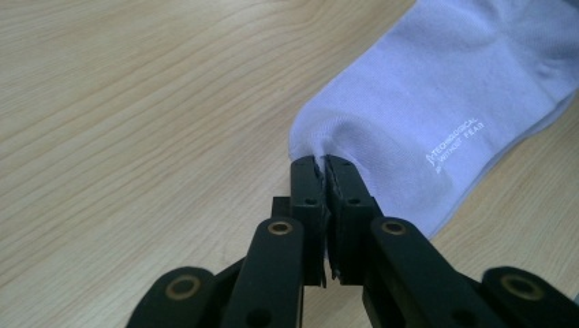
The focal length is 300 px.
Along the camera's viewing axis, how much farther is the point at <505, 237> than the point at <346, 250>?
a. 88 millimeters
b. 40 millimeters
a. 88 millimeters
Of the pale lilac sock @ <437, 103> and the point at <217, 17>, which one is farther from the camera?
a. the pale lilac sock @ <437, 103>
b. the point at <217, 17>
b. the point at <217, 17>
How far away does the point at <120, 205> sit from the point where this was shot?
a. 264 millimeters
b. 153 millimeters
b. 153 millimeters
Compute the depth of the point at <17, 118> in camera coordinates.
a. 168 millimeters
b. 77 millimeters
a. 168 millimeters
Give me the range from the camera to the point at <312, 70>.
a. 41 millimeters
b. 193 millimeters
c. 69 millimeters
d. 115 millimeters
b. 193 millimeters
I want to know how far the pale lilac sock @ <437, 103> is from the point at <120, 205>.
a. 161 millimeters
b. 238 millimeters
a. 161 millimeters
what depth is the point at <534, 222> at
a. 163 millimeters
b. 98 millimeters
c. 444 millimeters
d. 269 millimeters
a. 163 millimeters
